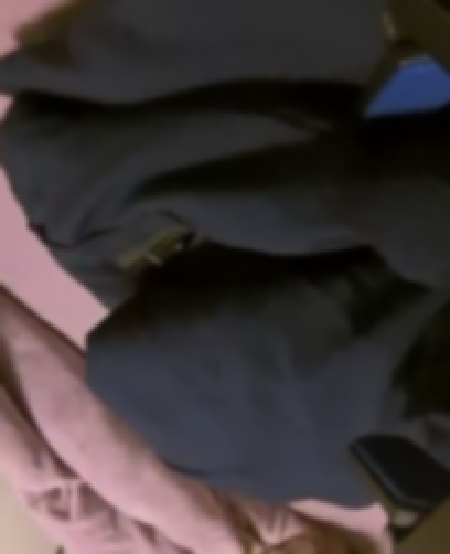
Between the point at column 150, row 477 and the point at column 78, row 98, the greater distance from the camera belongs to the point at column 150, row 477.
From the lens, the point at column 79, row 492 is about 31.1 inches away.
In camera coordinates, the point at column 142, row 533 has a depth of 32.0 inches.
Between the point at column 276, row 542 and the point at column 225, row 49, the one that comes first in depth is the point at column 225, row 49.
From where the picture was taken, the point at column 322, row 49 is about 6.1 inches away.
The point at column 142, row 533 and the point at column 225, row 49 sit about 31.9 inches from each other.
